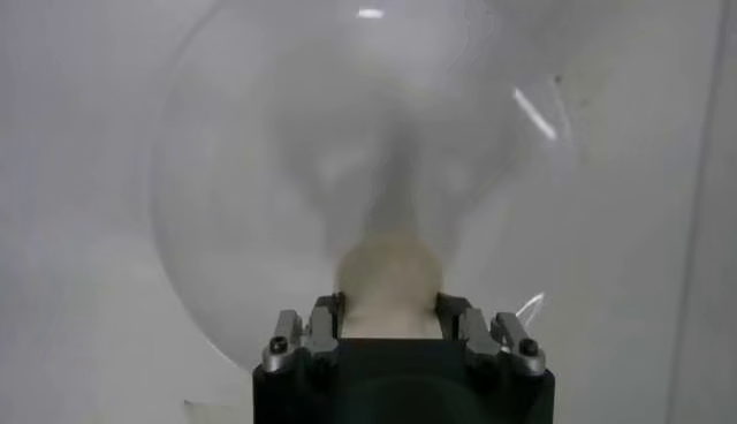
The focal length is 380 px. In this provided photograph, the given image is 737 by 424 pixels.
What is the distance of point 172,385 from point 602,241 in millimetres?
345

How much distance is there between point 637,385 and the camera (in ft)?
1.047

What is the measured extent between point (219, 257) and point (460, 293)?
0.178m

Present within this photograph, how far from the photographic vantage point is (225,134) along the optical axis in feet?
0.835

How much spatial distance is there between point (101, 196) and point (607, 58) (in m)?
0.389

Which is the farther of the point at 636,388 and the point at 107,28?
the point at 636,388

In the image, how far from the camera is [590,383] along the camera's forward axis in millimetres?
312

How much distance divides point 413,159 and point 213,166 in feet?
0.457

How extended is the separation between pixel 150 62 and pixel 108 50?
27 mm

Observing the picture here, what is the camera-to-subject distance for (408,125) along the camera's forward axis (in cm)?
27.8

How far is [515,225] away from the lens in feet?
0.966

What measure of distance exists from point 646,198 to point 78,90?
0.431 meters

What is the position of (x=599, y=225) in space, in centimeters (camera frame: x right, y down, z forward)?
(18.3, 0.7, 30.7)

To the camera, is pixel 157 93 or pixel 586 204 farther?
pixel 586 204

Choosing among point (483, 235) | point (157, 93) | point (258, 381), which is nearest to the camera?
point (258, 381)

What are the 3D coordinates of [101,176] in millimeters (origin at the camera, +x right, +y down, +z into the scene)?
(-183, -27, 255)

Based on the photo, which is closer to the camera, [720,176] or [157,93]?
[157,93]

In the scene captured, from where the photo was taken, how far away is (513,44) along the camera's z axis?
0.914 ft

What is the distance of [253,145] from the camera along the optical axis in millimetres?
260

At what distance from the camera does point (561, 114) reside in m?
0.286

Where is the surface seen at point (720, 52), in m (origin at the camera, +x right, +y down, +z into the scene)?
(0.288, -0.136, 0.315)

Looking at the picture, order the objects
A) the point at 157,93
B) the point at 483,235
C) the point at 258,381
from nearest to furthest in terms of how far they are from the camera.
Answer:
1. the point at 258,381
2. the point at 157,93
3. the point at 483,235

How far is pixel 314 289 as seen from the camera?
276mm
